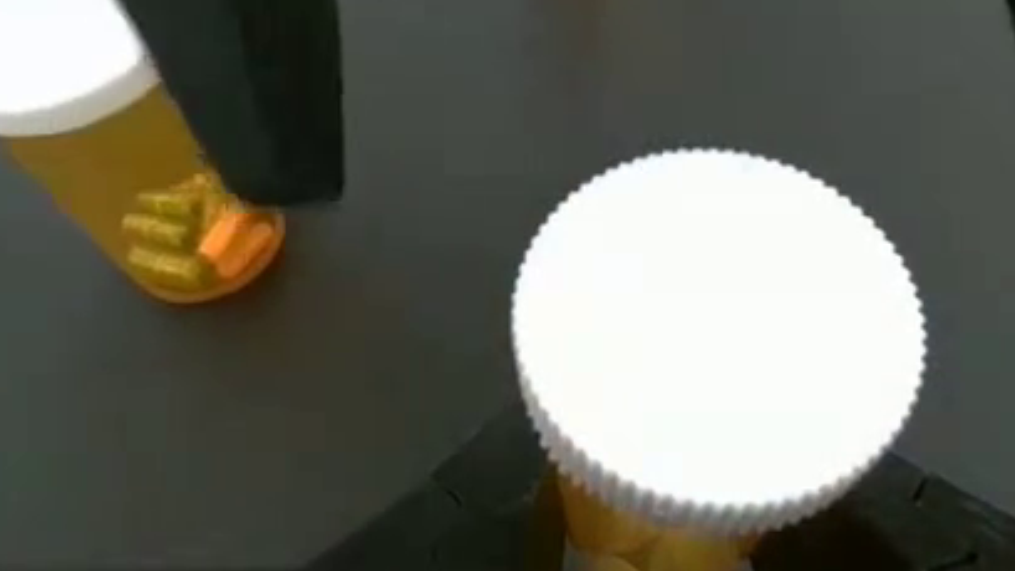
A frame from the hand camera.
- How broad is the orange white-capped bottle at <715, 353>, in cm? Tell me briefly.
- Measured across, the orange white-capped bottle at <715, 353> comes to 2.8 cm.
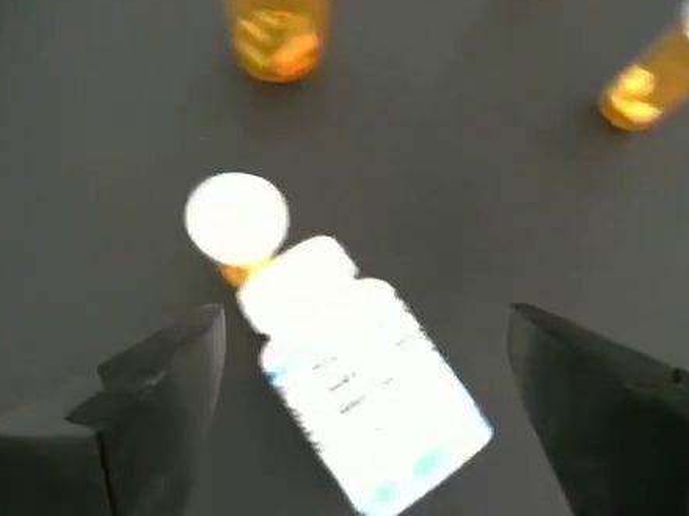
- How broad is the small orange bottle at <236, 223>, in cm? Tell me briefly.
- Measured across, the small orange bottle at <236, 223> comes to 3.0 cm.
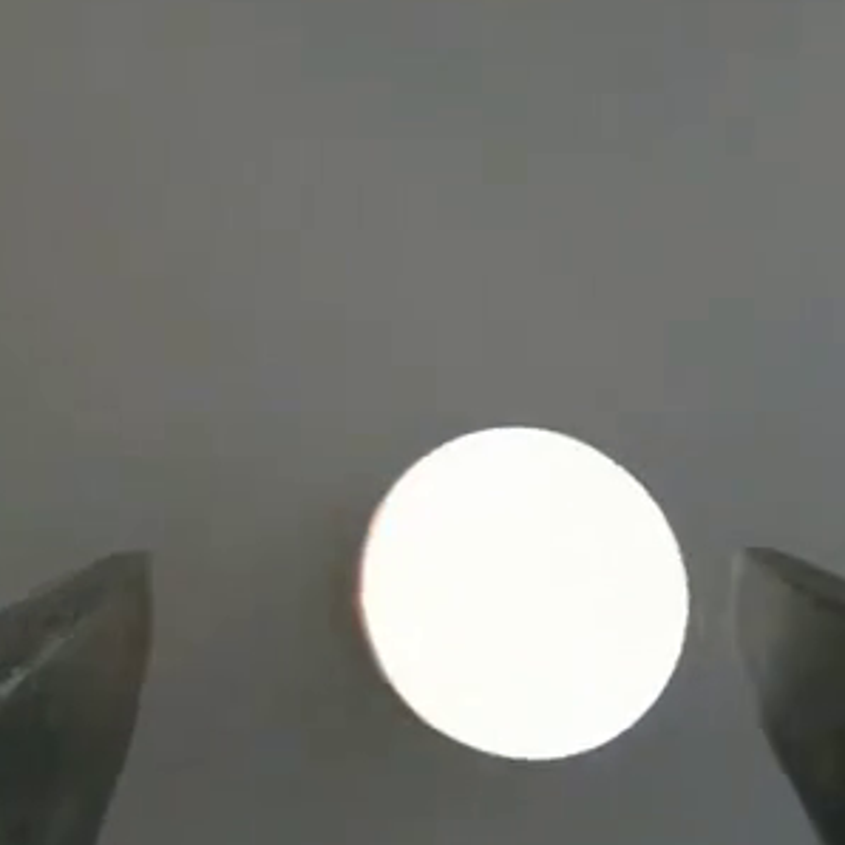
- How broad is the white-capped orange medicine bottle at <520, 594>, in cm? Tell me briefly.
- Measured across, the white-capped orange medicine bottle at <520, 594> comes to 4.8 cm.
